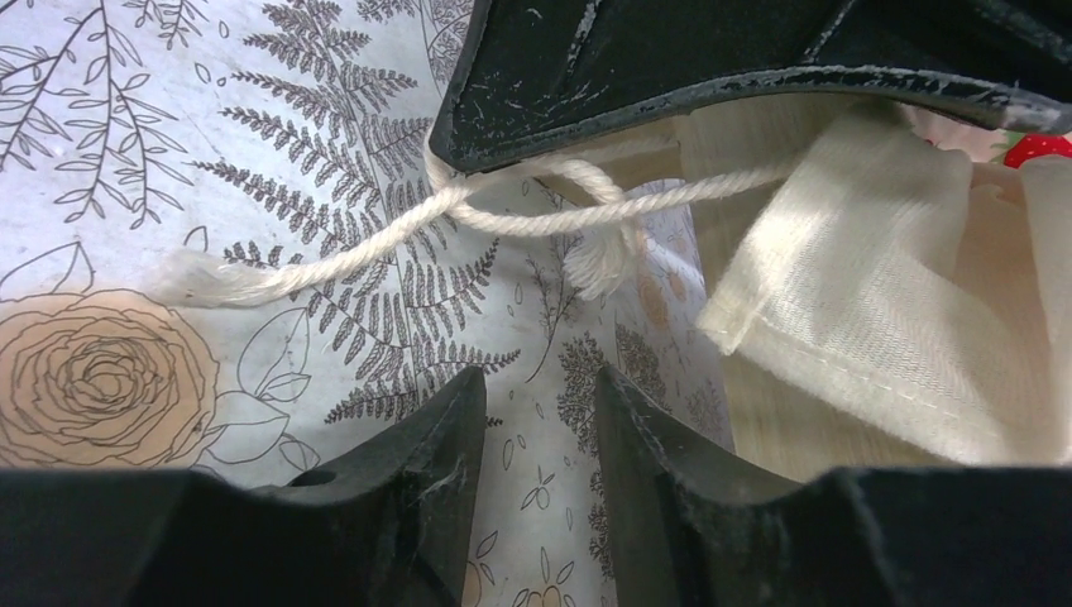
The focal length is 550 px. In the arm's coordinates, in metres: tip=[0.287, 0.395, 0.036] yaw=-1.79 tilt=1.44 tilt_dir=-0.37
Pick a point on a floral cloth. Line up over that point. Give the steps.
Floral cloth: at (214, 123)
Where the gripper would land: (538, 376)
Error right in the picture: about -0.086 m
Error up in the picture: about 0.047 m
Picture right, in the arm's axes = (cos(yaw), sin(yaw)) = (cos(-1.79), sin(-1.79)) = (-0.217, -0.976)
Picture up, in the arm's axes = (-sin(yaw), cos(yaw)) = (0.976, -0.217)
Move = error right * picture right + error up * picture up = -0.086 * (-0.217, -0.976) + 0.047 * (0.976, -0.217) = (0.065, 0.074) m
New position = tip + move = (0.287, 0.395) + (0.065, 0.074) = (0.352, 0.469) m
Length of the move = sqrt(0.065^2 + 0.074^2) = 0.098 m
Lined up before the move (within 0.02 m)? 0.098 >= 0.02, so no
